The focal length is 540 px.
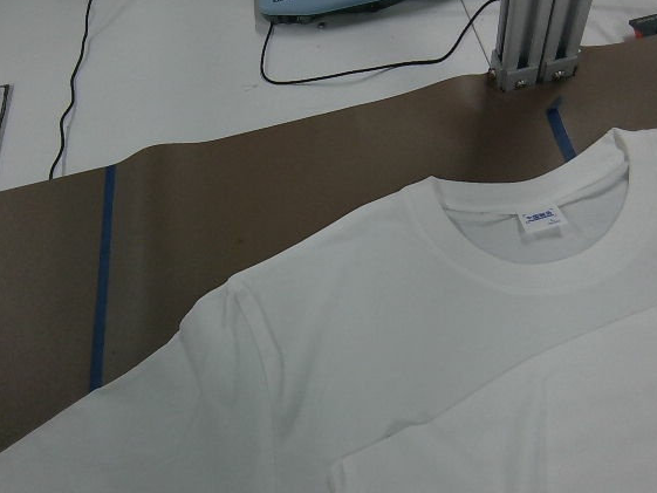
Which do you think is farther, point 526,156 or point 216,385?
point 526,156

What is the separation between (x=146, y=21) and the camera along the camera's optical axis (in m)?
0.787

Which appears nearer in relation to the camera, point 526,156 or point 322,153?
point 526,156

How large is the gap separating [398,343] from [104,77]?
0.589 meters

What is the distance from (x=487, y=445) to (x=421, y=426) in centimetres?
4.3

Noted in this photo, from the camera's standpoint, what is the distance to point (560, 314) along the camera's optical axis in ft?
1.225

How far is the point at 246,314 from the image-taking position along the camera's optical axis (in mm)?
416

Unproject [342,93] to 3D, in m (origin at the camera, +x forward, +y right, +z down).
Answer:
(0.651, 0.017, -0.185)

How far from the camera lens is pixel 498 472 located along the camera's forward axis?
332 mm

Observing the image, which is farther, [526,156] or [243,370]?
[526,156]

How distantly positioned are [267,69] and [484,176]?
0.370m

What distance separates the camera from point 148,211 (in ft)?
1.583

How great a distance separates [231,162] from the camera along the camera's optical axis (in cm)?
49.2

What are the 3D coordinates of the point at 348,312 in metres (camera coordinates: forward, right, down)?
(0.403, 0.015, 0.049)

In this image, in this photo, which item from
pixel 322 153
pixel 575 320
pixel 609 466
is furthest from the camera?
pixel 322 153

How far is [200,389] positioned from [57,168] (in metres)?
0.421

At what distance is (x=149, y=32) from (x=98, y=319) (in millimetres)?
502

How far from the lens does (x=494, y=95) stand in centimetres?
47.2

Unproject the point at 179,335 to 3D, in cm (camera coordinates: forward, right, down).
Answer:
(41.8, -11.4, 6.8)

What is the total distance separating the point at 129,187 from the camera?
1.637ft

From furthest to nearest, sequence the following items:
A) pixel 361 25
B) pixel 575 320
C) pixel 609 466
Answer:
1. pixel 361 25
2. pixel 575 320
3. pixel 609 466

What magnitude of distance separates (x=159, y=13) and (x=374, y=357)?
649mm

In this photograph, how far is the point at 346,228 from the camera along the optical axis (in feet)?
1.431
